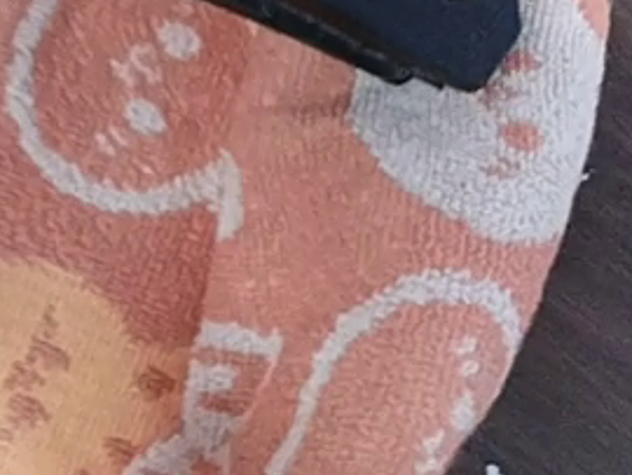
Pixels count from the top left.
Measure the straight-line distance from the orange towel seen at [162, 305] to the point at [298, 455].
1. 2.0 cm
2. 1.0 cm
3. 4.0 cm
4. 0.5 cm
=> 3.
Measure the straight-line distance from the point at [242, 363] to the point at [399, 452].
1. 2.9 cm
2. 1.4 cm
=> 1.
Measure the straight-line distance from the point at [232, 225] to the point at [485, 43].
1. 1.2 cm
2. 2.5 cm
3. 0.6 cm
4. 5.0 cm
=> 4.
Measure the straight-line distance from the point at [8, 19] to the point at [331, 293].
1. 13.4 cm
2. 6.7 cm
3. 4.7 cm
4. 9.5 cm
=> 2.
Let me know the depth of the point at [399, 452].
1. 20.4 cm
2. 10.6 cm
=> 2.
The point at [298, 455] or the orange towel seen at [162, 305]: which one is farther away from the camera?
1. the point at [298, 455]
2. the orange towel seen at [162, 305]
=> 2.
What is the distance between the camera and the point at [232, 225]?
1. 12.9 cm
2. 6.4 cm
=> 1.
